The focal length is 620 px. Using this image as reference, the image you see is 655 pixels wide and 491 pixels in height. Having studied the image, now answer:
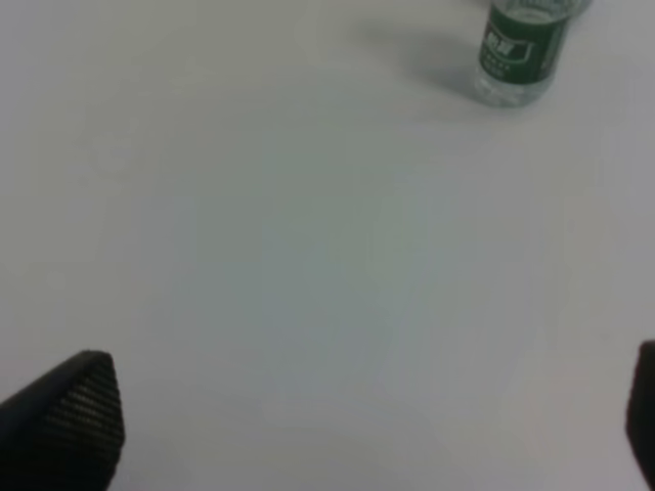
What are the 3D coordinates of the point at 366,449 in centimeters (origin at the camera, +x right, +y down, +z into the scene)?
(1.9, 9.8, 29.4)

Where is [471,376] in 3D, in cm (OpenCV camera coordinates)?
(7.3, 6.8, 31.6)

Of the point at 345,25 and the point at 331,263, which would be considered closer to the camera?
the point at 331,263

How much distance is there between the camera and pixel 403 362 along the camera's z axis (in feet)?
1.056

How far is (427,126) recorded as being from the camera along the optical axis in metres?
0.432

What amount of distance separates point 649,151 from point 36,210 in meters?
0.395

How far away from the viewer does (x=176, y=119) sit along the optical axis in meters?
0.446

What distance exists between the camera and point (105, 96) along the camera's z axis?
1.523ft

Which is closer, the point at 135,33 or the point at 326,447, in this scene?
the point at 326,447

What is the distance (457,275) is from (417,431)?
9.6 cm

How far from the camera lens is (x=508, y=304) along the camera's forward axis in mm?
342

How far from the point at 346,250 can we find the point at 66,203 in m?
0.182

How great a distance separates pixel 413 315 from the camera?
33.9 cm

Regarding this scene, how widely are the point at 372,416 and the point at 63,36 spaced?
0.406 m

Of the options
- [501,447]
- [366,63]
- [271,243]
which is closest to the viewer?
[501,447]

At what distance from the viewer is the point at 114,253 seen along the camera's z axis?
0.372 m

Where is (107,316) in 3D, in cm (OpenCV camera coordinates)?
(-12.0, 4.1, 34.4)

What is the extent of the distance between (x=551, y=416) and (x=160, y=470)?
0.187 meters

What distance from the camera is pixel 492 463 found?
28.8 centimetres

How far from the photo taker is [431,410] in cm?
30.5

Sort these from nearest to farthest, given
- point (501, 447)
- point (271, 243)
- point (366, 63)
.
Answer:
point (501, 447), point (271, 243), point (366, 63)

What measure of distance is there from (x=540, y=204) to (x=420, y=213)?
0.075 metres

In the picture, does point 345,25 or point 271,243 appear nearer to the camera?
point 271,243
